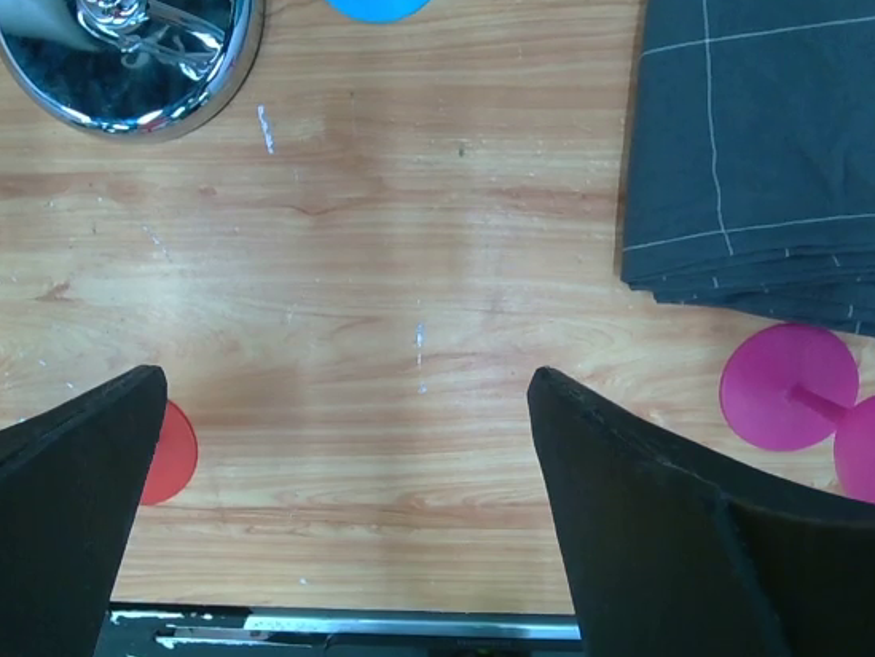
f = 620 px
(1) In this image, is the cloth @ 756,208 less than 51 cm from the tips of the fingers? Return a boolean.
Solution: true
